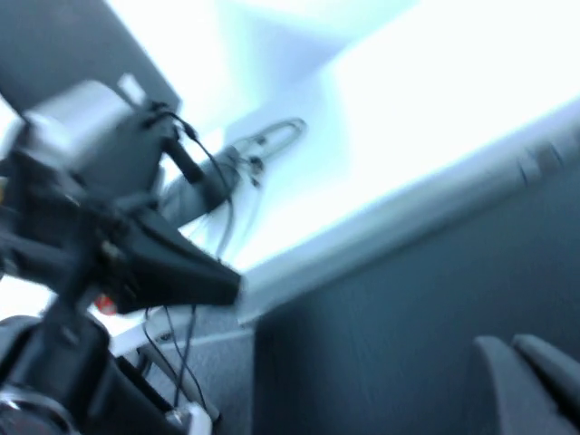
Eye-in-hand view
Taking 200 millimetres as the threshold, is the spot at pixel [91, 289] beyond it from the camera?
yes
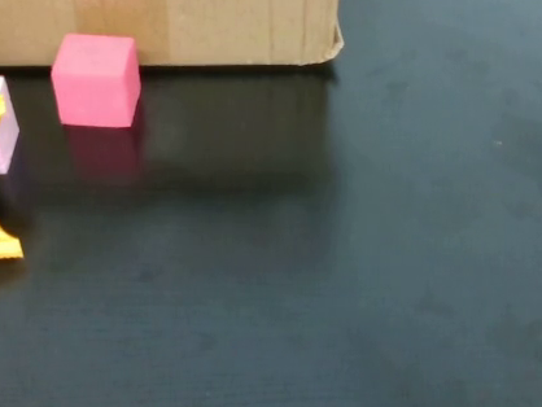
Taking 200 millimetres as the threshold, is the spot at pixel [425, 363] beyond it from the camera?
yes
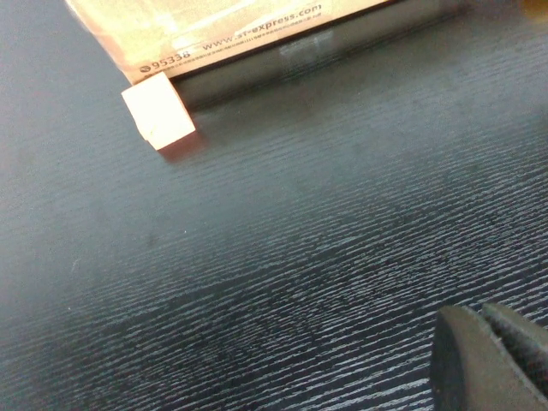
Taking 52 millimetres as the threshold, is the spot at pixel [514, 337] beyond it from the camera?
yes
